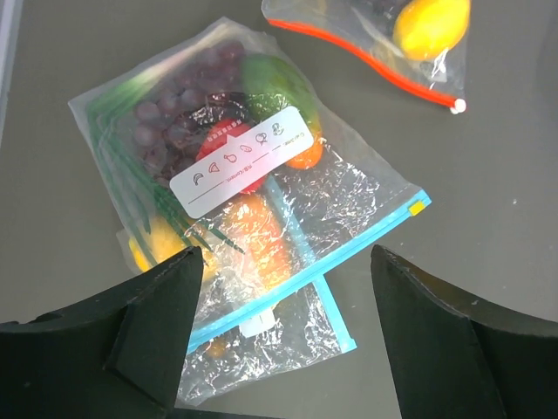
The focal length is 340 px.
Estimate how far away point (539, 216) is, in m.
0.42
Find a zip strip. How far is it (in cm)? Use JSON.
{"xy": [456, 104], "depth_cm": 39.0}
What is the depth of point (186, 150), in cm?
28.7
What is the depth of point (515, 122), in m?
0.41
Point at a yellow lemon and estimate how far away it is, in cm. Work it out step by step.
Position in the image: (431, 26)
Edges: (394, 30), (466, 30)
Size in pixels = 466 − 394 = 72 px
True size ≈ 7.1 cm
Depth = focal length × true size / size in pixels = 340 × 7.1 / 72 = 33.5 cm
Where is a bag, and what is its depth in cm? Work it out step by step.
Position in the image: (221, 156)
Edges: (171, 48), (311, 279)
Size in pixels = √((311 − 171)² + (279 − 48)²) = 270 px
True size ≈ 24.7 cm
Depth = focal length × true size / size in pixels = 340 × 24.7 / 270 = 31.1 cm
